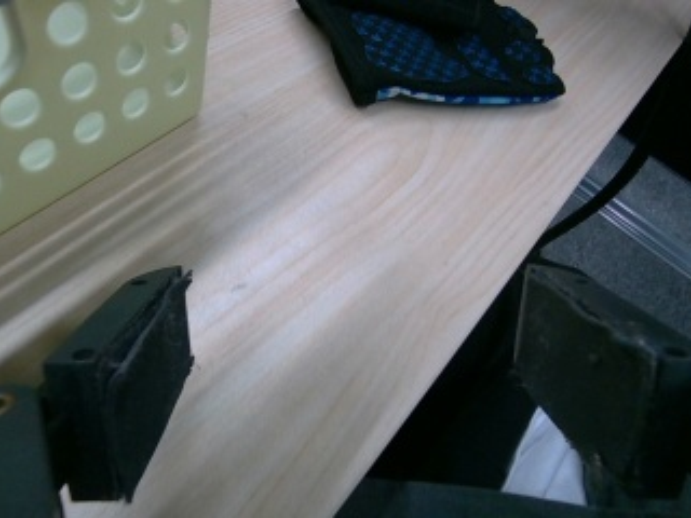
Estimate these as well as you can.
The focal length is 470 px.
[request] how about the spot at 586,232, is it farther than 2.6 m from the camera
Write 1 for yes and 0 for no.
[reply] 0
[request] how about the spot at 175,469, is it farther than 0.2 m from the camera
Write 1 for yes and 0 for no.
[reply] 0
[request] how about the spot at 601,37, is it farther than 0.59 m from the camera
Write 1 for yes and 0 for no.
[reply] 0
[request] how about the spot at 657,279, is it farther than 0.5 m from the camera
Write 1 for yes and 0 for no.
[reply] 1
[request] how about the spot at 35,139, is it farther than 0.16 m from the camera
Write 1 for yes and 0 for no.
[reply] 0
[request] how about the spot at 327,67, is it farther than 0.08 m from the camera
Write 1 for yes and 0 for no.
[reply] 1
